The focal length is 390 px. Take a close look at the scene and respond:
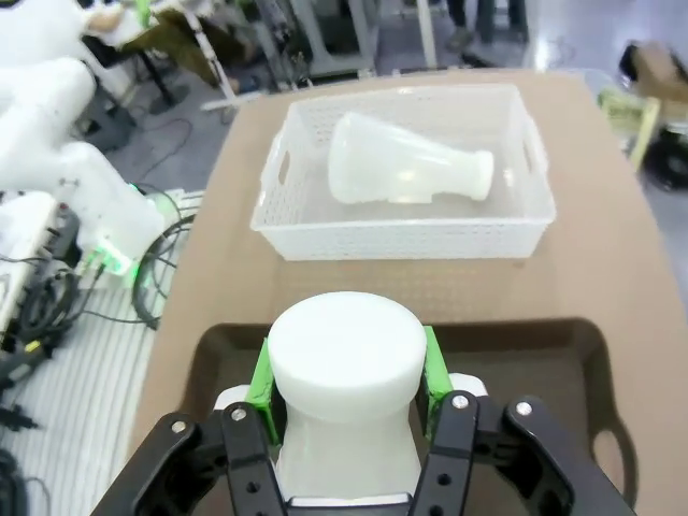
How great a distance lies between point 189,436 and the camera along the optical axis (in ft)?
0.311

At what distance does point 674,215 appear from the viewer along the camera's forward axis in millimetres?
1231

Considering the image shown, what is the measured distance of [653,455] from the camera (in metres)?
0.234

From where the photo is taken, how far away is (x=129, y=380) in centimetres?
56.0

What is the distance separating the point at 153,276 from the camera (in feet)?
2.161

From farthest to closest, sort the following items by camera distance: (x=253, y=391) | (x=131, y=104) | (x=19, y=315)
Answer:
(x=131, y=104) > (x=19, y=315) > (x=253, y=391)

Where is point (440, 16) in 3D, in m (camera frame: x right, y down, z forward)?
(0.697, -1.842, 2.383)

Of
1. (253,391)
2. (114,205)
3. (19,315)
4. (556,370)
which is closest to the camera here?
(253,391)

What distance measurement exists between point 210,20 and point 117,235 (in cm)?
224.4

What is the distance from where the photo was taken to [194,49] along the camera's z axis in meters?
2.175

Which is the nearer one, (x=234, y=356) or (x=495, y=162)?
(x=234, y=356)

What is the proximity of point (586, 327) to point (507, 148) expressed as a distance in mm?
253

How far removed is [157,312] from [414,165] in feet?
1.623

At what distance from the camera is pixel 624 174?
0.389 metres

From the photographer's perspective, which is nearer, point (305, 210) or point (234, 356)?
point (234, 356)

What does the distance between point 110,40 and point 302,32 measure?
4.208ft

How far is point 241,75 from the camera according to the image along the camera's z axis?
245.4 cm

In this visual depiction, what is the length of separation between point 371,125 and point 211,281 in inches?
10.10

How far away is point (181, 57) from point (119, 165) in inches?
33.61

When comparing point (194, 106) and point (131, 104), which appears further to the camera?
point (131, 104)

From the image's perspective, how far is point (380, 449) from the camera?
116mm

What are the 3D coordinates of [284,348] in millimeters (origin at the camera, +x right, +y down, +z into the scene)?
(-19, 25, 118)

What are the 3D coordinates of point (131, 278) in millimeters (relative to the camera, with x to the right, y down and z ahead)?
(-408, 21, 668)
